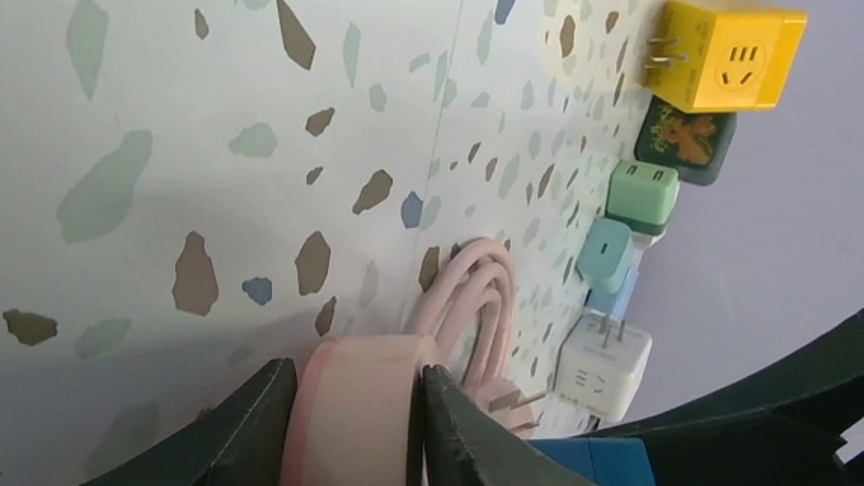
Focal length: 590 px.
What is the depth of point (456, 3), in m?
0.181
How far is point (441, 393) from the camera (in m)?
0.117
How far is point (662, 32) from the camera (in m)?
0.388
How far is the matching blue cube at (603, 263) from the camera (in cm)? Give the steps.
Real size ≈ 5.2 cm
Endpoints: (593, 289), (621, 222)
Size in pixels = sqrt((621 - 593)^2 + (289 - 222)^2) = 73 px
Distance from the camera = focal length * real size / size in pixels = 590 * 5.2 / 73 = 42.0 cm
